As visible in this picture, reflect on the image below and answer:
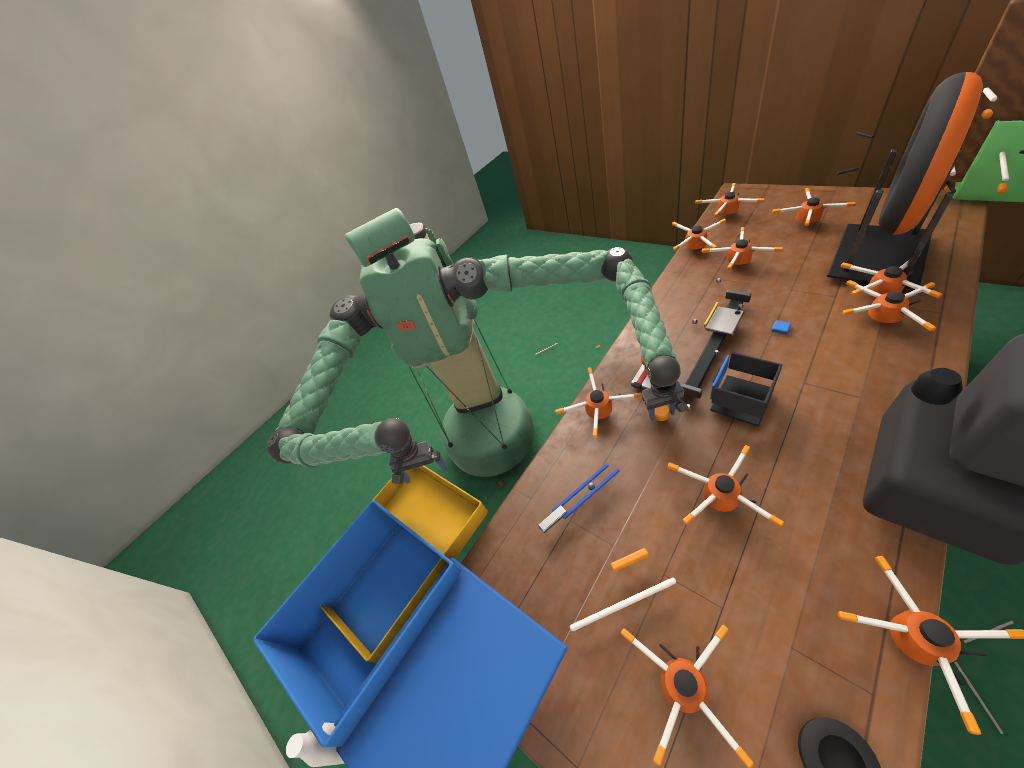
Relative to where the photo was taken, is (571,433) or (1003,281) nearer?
(571,433)

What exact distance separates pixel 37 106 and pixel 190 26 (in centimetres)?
83.7

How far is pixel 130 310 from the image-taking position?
7.414 feet

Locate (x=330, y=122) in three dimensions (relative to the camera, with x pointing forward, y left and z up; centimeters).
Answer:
(277.2, 127.5, 183.6)

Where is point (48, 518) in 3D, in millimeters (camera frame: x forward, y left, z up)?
(2259, 2652, -770)

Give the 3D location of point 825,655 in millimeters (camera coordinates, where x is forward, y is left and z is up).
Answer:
(839, -666, -577)

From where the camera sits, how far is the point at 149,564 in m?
2.455

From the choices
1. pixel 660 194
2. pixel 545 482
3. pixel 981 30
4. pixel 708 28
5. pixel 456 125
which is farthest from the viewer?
pixel 456 125

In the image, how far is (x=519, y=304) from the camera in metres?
3.184

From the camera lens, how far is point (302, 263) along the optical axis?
2.915 metres

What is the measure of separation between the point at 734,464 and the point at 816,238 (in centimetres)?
123.3

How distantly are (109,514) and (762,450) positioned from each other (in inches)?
140.41

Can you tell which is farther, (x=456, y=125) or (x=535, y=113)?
(x=456, y=125)

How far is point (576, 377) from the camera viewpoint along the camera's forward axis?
8.323ft

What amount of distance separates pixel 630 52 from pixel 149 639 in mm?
3905

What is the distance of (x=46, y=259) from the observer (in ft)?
6.435

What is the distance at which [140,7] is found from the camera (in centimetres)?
194.9

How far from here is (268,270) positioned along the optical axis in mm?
2752

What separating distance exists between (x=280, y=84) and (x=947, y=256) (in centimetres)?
351.0

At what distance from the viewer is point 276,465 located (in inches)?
107.23

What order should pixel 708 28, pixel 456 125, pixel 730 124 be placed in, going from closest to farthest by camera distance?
pixel 708 28
pixel 730 124
pixel 456 125

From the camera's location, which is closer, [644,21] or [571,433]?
[571,433]

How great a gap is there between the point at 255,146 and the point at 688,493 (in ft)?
10.146
